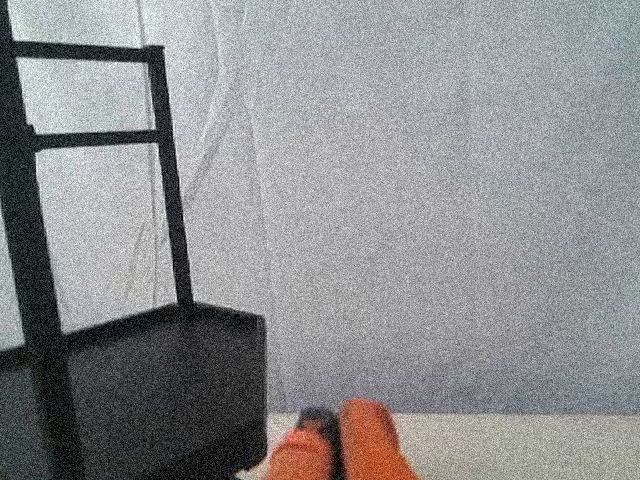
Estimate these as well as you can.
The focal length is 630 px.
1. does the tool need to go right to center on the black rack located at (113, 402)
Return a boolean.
False
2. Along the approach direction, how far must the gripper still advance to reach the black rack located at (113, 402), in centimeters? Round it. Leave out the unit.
21
